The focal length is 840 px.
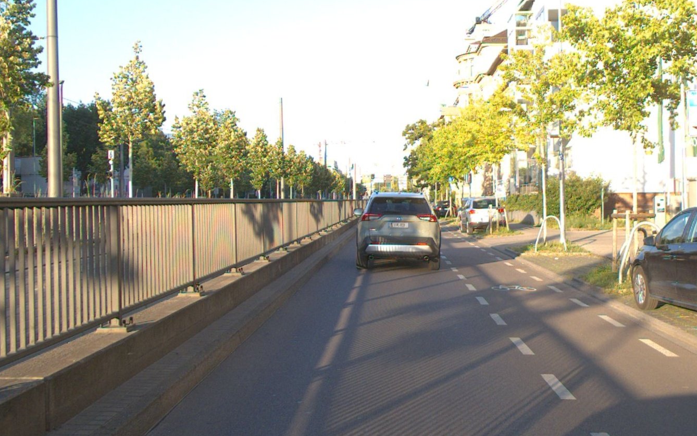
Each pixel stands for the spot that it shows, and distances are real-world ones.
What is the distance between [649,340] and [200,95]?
33.5 meters

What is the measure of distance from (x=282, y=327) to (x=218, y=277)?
145cm

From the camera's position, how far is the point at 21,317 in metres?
5.13

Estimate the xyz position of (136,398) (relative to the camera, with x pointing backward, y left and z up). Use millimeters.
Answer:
(-5907, 1446, -1175)

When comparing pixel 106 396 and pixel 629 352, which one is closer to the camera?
pixel 106 396

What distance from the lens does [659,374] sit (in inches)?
292

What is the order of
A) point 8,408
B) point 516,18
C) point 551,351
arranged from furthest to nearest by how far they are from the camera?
point 516,18
point 551,351
point 8,408

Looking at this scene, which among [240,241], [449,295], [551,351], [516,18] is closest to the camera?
[551,351]

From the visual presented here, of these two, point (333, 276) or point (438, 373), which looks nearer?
point (438, 373)

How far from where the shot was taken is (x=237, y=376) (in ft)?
24.1

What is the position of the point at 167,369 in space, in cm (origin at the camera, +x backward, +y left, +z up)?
(-690, 144, -115)

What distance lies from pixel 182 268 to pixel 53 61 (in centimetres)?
1714

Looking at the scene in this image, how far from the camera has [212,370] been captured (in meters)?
7.47

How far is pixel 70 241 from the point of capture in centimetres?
587

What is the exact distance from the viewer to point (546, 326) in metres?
10.2

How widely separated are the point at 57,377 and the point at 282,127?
2737 inches

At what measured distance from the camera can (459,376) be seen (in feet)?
24.1

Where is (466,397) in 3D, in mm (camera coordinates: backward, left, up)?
(-6642, -933, -1355)

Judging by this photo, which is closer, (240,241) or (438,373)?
(438,373)

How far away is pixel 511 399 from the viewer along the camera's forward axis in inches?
255

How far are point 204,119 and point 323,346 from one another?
3279 cm

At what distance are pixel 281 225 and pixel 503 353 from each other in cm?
875

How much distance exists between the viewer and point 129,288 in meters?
7.10
